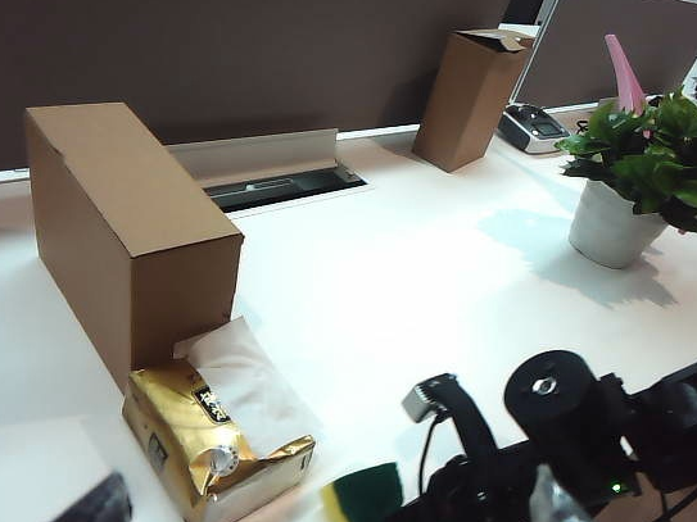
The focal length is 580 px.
**If the tissue pack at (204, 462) and the potted plant swapped places, would the tissue pack end up closer to the camera than it is now?**
no

**From the camera's view, a person staring at the tissue pack hears 'look at the potted plant'. Which way do they turn, right or left?**
right

**In this photo, which edge of the tissue pack faces toward the potted plant: right or left?**
right

**Once the picture is rotated 180 degrees, which would have the larger top-origin y pixel value, the potted plant or the tissue pack?**
the potted plant

**Suppose a lens blur is added that grows stronger with distance from the camera. Which of the tissue pack or the potted plant would be less blurred?**
the tissue pack

